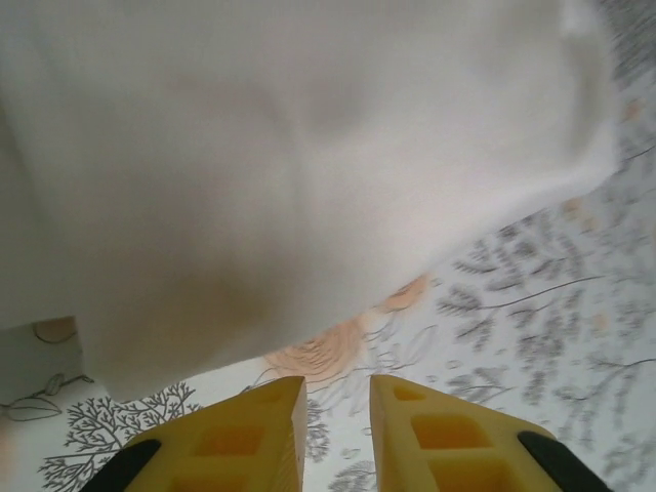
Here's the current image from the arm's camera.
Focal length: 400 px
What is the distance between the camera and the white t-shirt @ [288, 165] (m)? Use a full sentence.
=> The camera sees the white t-shirt @ [288, 165] at a depth of 0.104 m.
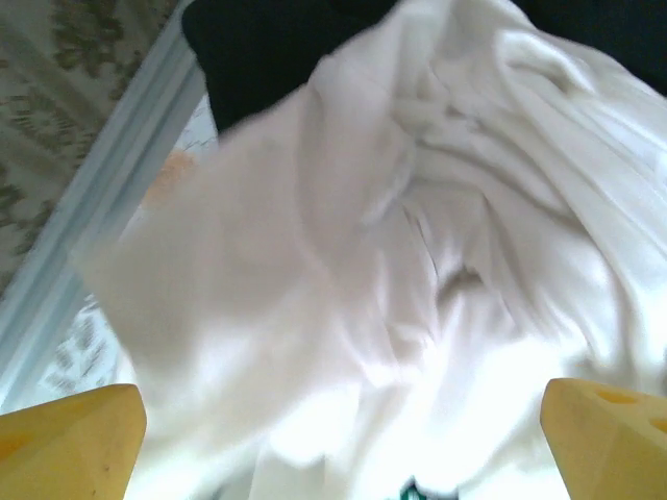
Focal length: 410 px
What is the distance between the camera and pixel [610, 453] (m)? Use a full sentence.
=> The camera sees pixel [610, 453] at a depth of 0.072 m.
